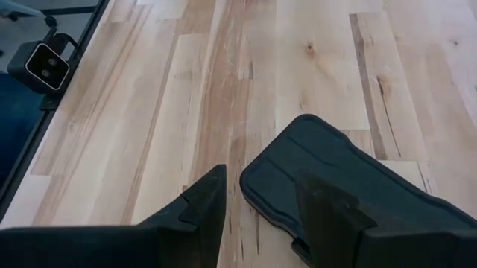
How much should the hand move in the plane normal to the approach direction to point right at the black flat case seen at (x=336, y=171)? You'd move 2.5 in right and 1.4 in down.
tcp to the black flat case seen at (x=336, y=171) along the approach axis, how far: Around 2.7 in forward.
